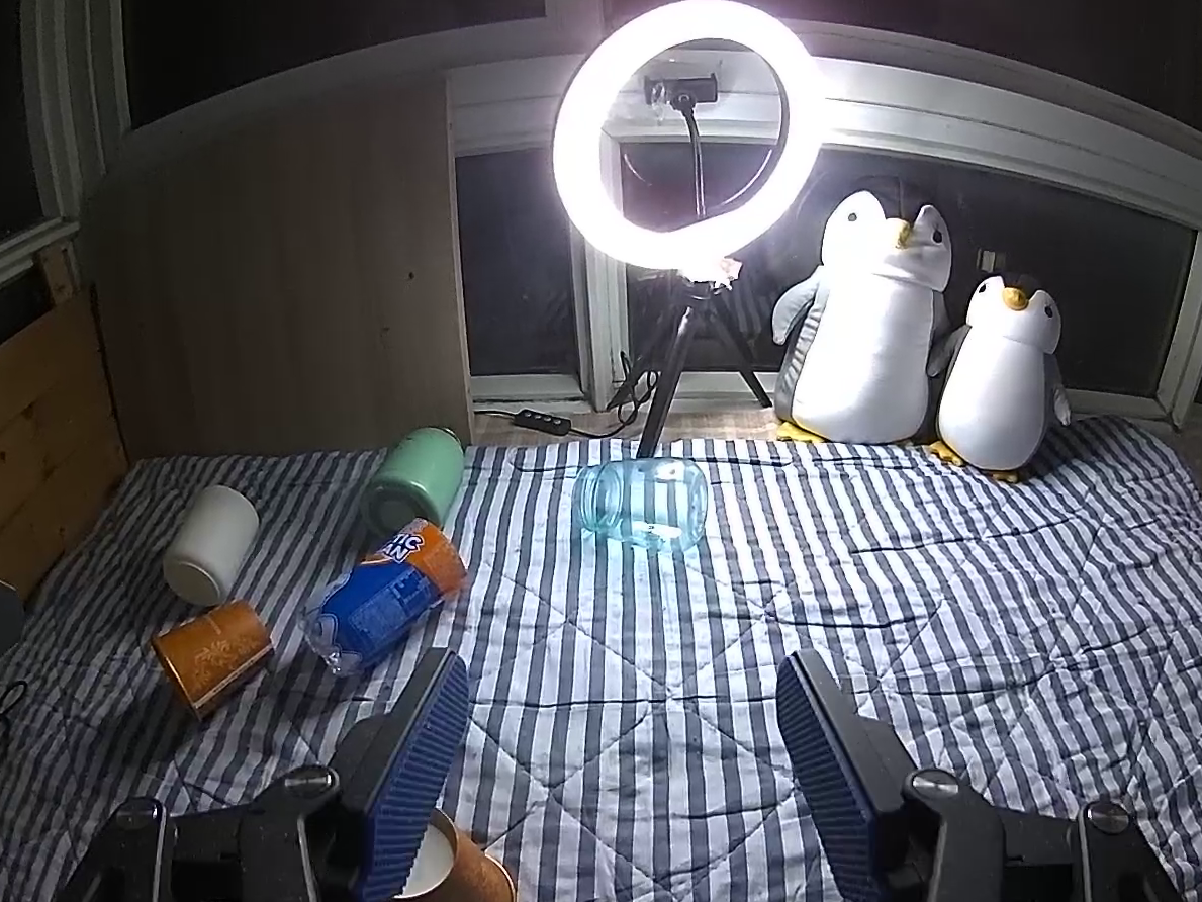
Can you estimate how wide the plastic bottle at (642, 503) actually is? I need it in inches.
2.9 inches
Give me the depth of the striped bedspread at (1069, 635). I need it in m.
0.402 meters
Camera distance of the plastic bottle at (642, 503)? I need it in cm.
51.3 centimeters
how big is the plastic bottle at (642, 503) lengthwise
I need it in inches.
4.4 inches
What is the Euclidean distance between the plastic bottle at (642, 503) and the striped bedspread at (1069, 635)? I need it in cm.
37.9 centimeters
